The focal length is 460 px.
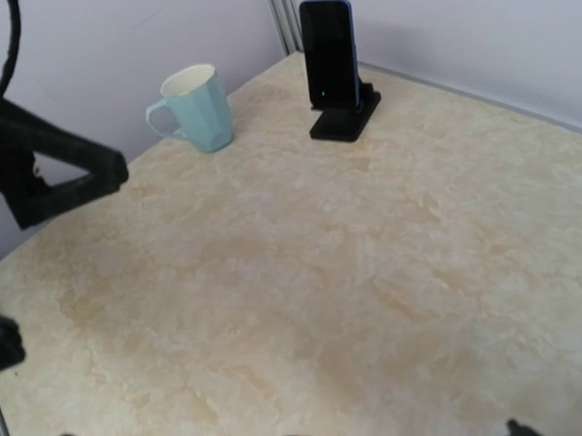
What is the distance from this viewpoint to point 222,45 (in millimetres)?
804

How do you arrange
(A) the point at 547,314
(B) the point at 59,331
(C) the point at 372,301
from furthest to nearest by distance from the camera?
(B) the point at 59,331 → (C) the point at 372,301 → (A) the point at 547,314

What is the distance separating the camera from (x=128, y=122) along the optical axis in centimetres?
75.0

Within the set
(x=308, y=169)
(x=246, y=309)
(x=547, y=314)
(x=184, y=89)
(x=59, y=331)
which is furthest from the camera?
(x=184, y=89)

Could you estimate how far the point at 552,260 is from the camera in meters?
0.403

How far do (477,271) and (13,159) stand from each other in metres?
0.389

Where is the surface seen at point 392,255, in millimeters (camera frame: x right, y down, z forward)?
(107, 38, 461)

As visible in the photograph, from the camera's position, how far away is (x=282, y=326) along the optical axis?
437 millimetres

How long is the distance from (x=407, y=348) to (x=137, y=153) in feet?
1.926

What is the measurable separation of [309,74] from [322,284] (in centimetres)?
29.8

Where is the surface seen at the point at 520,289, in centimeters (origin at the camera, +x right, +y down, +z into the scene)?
(21.3, 6.5, 39.3)

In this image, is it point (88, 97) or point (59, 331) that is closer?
point (59, 331)

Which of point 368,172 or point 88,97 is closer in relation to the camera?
point 368,172

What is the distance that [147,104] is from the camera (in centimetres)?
76.1

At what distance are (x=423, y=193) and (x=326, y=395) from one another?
253 mm

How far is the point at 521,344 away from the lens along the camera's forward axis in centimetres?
35.7

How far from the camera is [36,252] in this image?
630 mm

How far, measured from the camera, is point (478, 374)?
1.153ft

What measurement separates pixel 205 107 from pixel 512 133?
0.403 metres

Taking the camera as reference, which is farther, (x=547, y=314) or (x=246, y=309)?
(x=246, y=309)

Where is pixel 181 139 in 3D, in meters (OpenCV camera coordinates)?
(-0.156, -0.117, 0.673)

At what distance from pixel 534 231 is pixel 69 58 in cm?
66.3

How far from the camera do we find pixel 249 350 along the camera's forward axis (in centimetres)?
42.7
